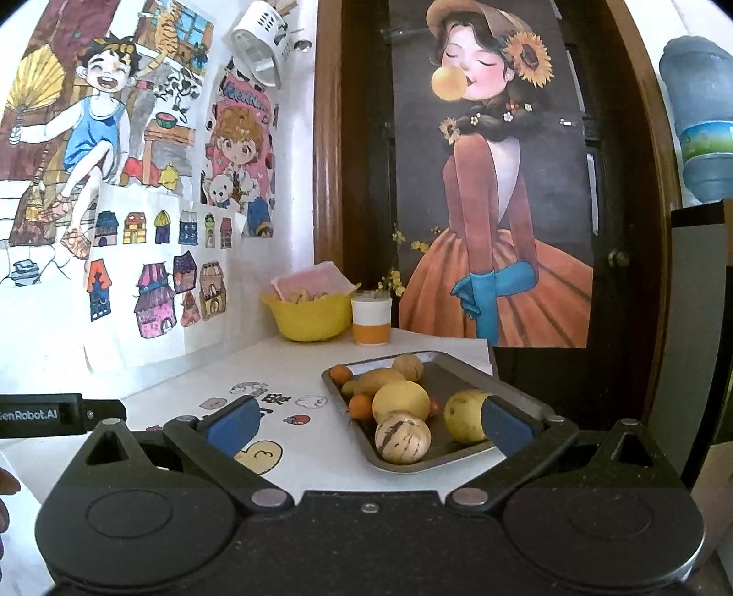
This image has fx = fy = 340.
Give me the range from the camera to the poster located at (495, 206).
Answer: about 91.2cm
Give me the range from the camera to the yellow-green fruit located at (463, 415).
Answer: about 28.7cm
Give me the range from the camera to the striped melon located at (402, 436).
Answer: about 26.8cm
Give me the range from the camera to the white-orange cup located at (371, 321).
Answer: about 68.6cm
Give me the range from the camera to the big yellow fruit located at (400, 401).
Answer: about 32.4cm
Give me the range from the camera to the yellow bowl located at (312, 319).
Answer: about 68.5cm
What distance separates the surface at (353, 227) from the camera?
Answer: about 91.5cm
